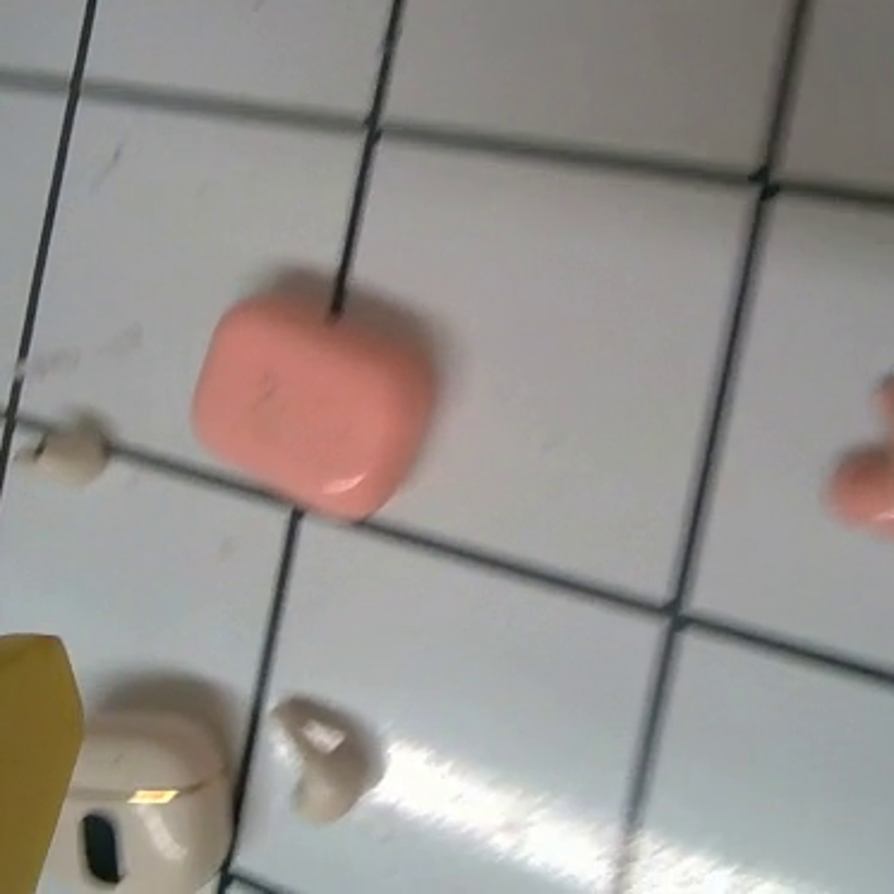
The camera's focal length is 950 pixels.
If the pink case at column 312, row 401 were pushed a little toward the left edge of the frame, would it get farther from the centre?
A: no B: yes
Answer: B: yes
Suppose the image is mirrored across its horizontal midline. Is the small cream bud at column 73, row 449 then left or right of centre?
A: right B: left
Answer: B: left
